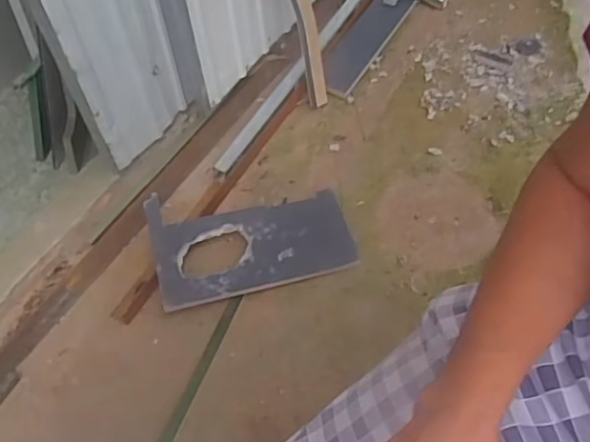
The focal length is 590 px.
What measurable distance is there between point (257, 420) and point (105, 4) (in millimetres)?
740

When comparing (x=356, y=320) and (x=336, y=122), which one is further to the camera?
(x=336, y=122)

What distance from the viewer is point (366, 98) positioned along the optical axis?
138.6 centimetres

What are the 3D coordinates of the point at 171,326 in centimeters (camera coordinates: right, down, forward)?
(-22.6, 19.2, 108.9)

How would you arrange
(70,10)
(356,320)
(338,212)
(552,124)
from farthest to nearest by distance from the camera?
(552,124) > (338,212) > (356,320) > (70,10)

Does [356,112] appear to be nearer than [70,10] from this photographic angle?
No

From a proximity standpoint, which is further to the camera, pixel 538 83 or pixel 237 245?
pixel 538 83

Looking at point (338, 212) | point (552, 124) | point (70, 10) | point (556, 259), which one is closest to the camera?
point (556, 259)

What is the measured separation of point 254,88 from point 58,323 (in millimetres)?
672

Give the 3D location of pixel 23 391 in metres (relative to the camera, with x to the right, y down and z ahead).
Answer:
(-0.457, 0.287, 1.012)

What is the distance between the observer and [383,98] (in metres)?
1.388

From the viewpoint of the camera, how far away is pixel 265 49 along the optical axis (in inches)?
53.99

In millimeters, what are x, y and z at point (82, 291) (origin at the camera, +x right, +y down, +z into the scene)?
(-397, 131, 1120)

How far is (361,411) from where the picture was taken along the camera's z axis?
0.494 meters

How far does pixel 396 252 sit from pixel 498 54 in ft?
2.096

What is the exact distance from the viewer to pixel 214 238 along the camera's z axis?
3.741ft

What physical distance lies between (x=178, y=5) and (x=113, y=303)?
0.571 m

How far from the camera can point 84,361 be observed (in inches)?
41.47

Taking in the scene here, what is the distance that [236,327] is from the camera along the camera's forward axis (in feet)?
3.520

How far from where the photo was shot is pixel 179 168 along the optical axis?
129.0 cm

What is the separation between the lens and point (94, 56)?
3.403ft

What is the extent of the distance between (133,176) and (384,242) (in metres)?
0.540

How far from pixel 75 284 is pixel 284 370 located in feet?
1.410
